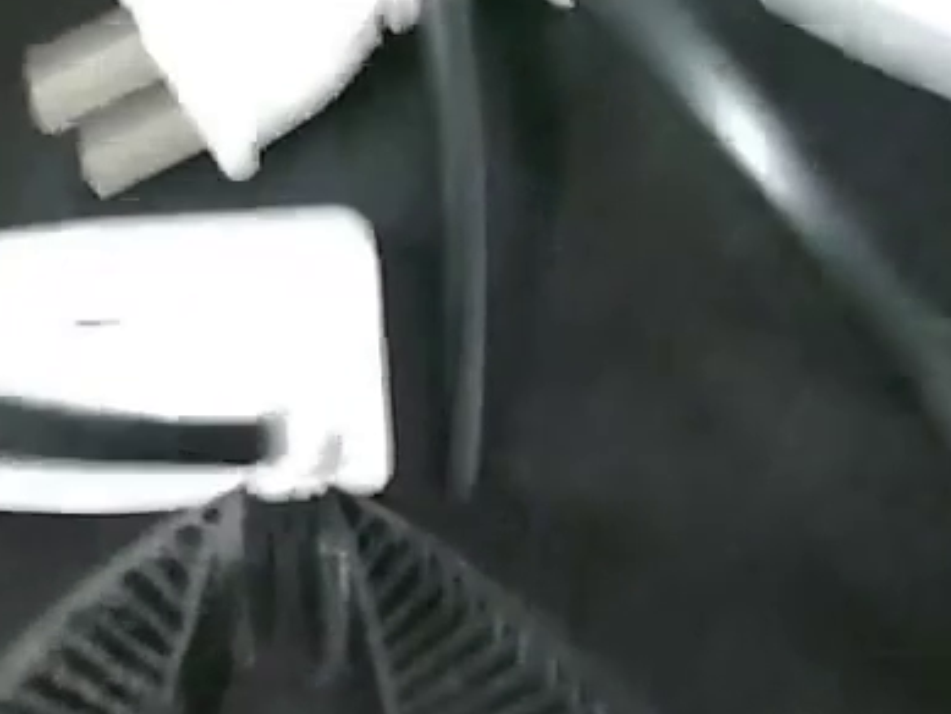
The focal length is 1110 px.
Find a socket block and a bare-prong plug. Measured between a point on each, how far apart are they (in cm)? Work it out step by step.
Socket block: at (167, 341), depth ≈ 12.9 cm
Bare-prong plug: at (240, 23), depth ≈ 11.6 cm
Offset across the image ≈ 3.5 cm
Depth offset = 12.9 - 11.6 = 1.3 cm
Straight-line distance = √(offset across the image² + depth offset²) = √(3.5² + 1.3²) = 3.7 cm
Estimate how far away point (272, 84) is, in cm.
12.0
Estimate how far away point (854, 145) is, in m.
0.13
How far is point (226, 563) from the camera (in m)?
0.12
